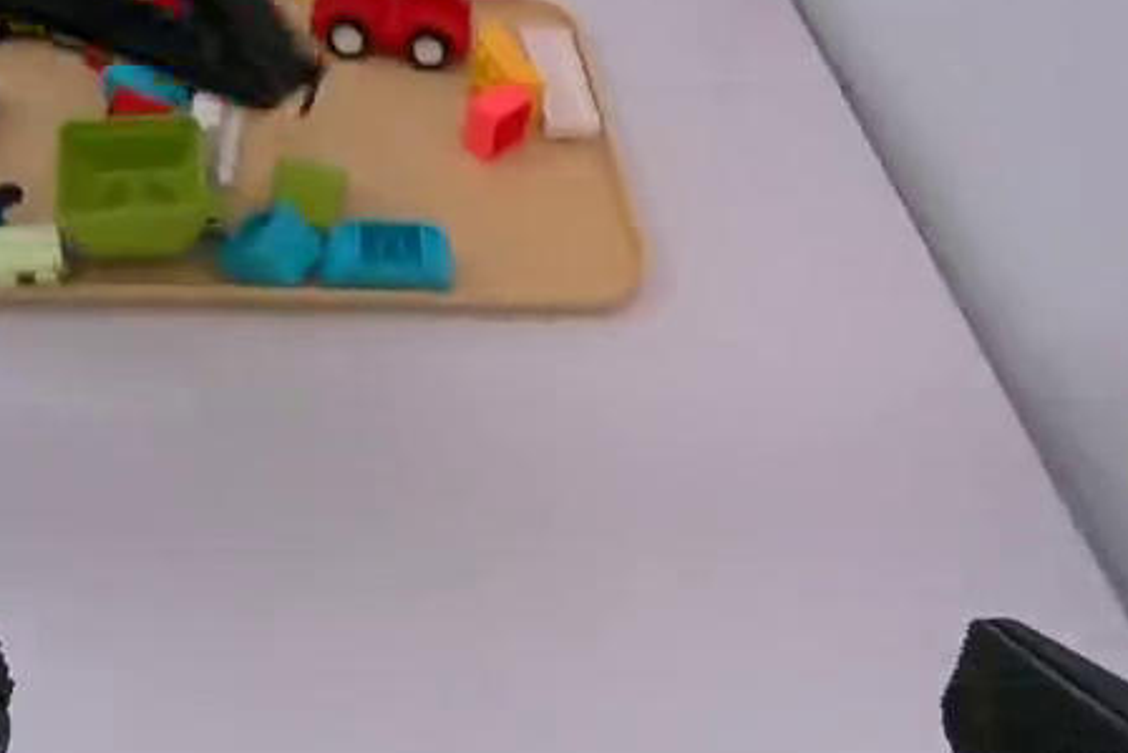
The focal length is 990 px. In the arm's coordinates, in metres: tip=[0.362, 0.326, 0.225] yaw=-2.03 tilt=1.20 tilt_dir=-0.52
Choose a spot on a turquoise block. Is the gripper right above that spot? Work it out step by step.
Turquoise block: at (389, 255)
Spot straight below the gripper: below the picture
Gap right in the picture ≈ -0.012 m
Gap up in the picture ≈ 0.297 m
Picture right, in the arm's axes = (cos(yaw), sin(yaw)) = (cos(-2.03), sin(-2.03)) = (-0.443, -0.896)
Picture up, in the arm's axes = (-sin(yaw), cos(yaw)) = (0.896, -0.443)
Move = gap right · picture right + gap up · picture up = -0.012 · (-0.443, -0.896) + 0.297 · (0.896, -0.443) = (0.271, -0.121) m
New position = tip + move = (0.362, 0.326) + (0.271, -0.121) = (0.633, 0.205) m
Length of the move = √(0.271² + (-0.121)²) = 0.297 m
Lined up (within 0.02 m)? 0.297 ≥ 0.02, so no
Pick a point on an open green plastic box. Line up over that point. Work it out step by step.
Open green plastic box: at (137, 190)
Spot straight below the gripper: below the picture
Gap right in the picture ≈ -0.133 m
Gap up in the picture ≈ 0.323 m
Picture right, in the arm's axes = (cos(yaw), sin(yaw)) = (cos(-2.03), sin(-2.03)) = (-0.443, -0.896)
Picture up, in the arm's axes = (-sin(yaw), cos(yaw)) = (0.896, -0.443)
Move = gap right · picture right + gap up · picture up = -0.133 · (-0.443, -0.896) + 0.323 · (0.896, -0.443) = (0.348, -0.024) m
New position = tip + move = (0.362, 0.326) + (0.348, -0.024) = (0.710, 0.302) m
Length of the move = √(0.348² + (-0.024)²) = 0.349 m
Lined up to begin with (within 0.02 m)? 0.349 ≥ 0.02, so no
